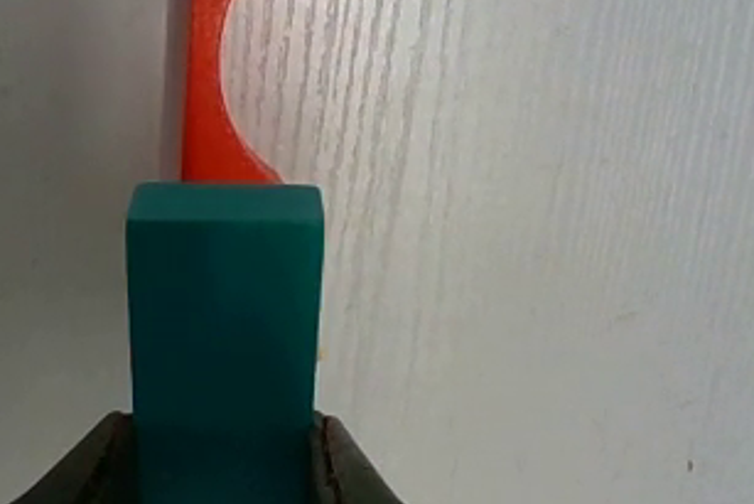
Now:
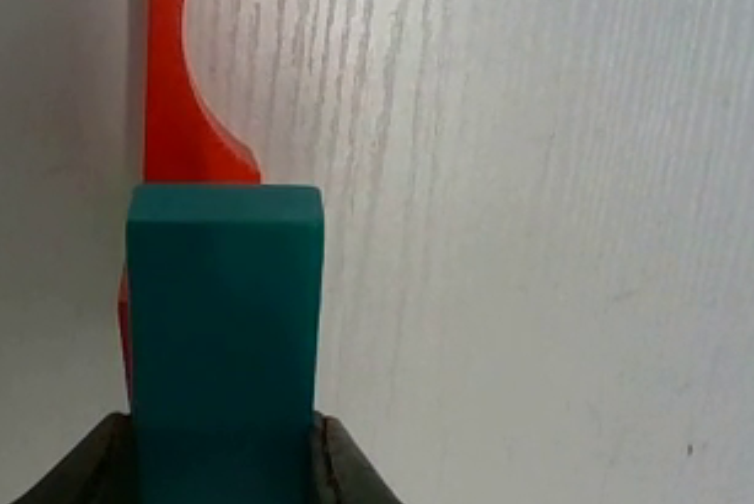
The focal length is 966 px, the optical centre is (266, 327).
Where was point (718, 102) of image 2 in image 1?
[716, 134]
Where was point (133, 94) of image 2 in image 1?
[169, 119]
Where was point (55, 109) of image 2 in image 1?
[95, 132]
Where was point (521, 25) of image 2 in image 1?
[532, 61]
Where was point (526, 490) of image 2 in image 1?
[533, 503]
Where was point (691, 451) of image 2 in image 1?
[691, 467]
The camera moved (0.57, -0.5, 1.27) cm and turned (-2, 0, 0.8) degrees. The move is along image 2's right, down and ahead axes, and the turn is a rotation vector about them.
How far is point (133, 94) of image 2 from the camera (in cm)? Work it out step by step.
Same point in image 1: (169, 119)
Lens distortion: small
Corrected for the turn = (169, 119) rotated by (2, 0, -0.8) degrees = (165, 85)
Disparity in x = 165 - 133 = 32 px
Pixels from centre = 165 - 266 = -101 px
Depth = (focal length · move right - pixels from centre · move ahead) / disparity = (966 · 0.57 - (-101) · 1.27) / 32 = (550.62 - (-128.27)) / 32 = 678.89 / 32 = 21.2 cm
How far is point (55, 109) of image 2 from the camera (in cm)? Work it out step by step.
Same point in image 1: (95, 132)
Lens distortion: small
Corrected for the turn = (95, 132) rotated by (2, 0, -0.8) degrees = (91, 99)
Disparity in x = 91 - 55 = 36 px
Pixels from centre = 91 - 266 = -175 px
Depth = (focal length · move right - pixels from centre · move ahead) / disparity = (966 · 0.57 - (-175) · 1.27) / 36 = (550.62 - (-222.25)) / 36 = 772.87 / 36 = 21.5 cm
